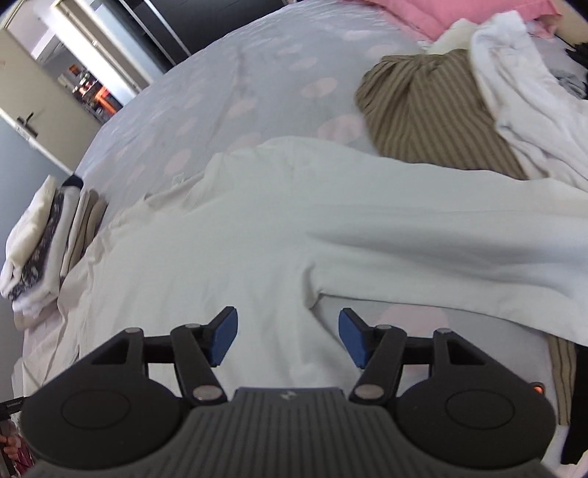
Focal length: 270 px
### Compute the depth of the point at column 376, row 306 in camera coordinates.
24.5 centimeters

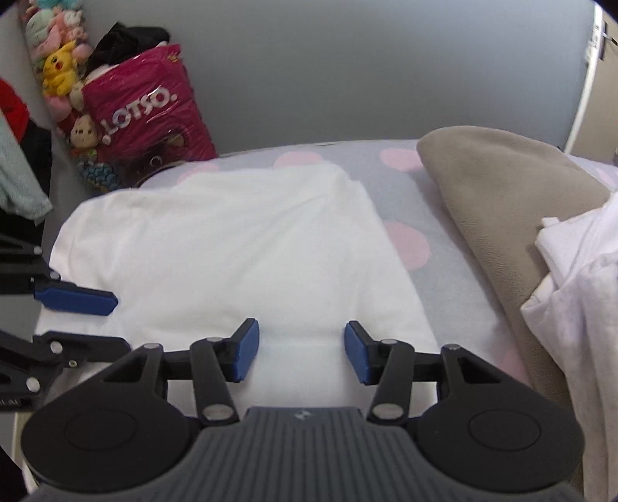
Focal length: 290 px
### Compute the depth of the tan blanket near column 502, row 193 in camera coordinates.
22.6 centimeters

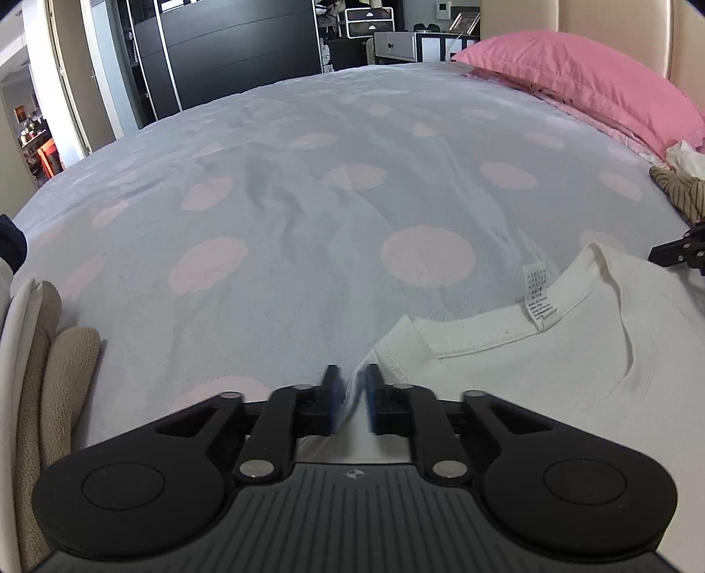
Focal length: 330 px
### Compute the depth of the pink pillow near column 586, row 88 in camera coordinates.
50.2 centimeters

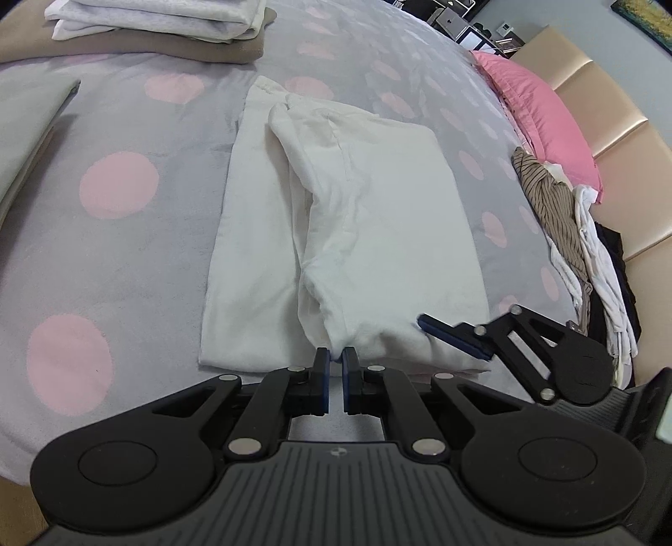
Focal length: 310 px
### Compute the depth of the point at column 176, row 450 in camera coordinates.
5.4 centimeters

